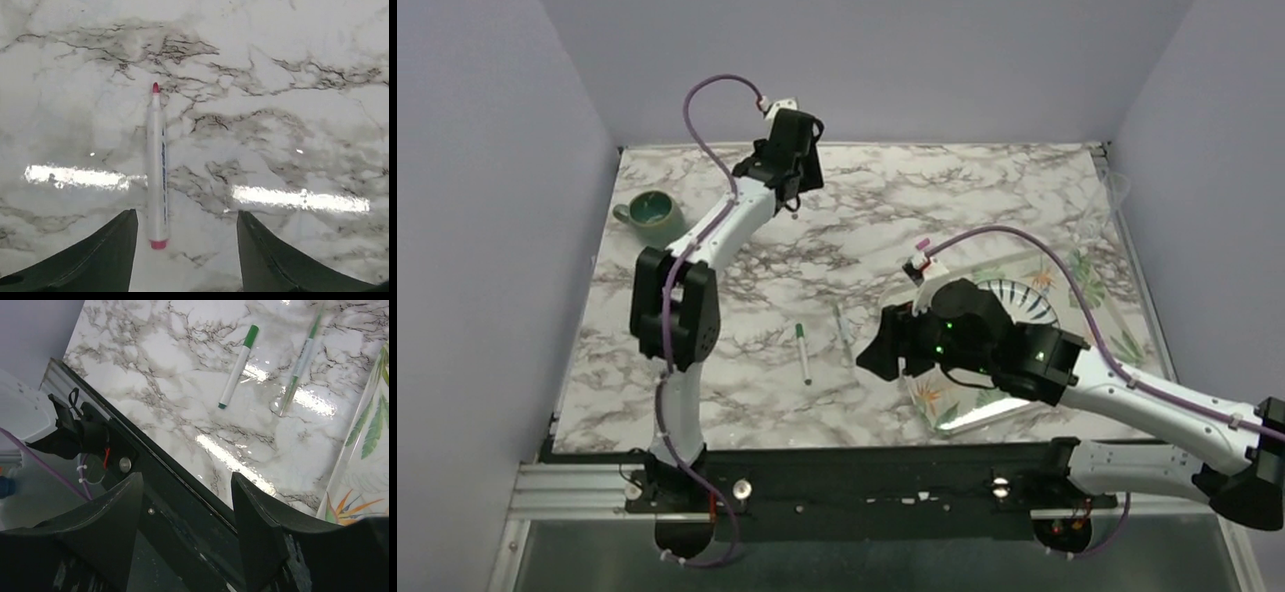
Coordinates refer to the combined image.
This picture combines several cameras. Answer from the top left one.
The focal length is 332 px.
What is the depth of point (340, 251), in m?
0.246
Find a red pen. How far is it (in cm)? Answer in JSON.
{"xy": [158, 165], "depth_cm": 22.4}
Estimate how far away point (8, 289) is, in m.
0.063
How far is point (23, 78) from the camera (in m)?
0.222
